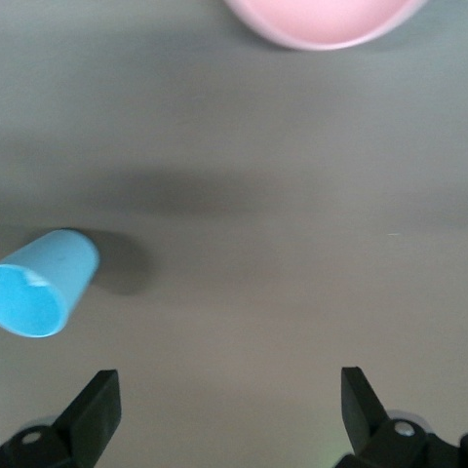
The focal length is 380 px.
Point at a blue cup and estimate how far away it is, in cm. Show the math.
Position in the image: (27, 292)
Edges: (21, 249), (65, 324)
Apparent span = sqrt((65 - 21)**2 + (324 - 249)**2) = 87 px
Actual span ~ 7.6 cm
Depth = focal length * actual span / apparent span = 380 * 7.6 / 87 = 33.2 cm
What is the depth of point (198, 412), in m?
0.489
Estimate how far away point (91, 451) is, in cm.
12.3
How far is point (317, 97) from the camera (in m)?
0.289
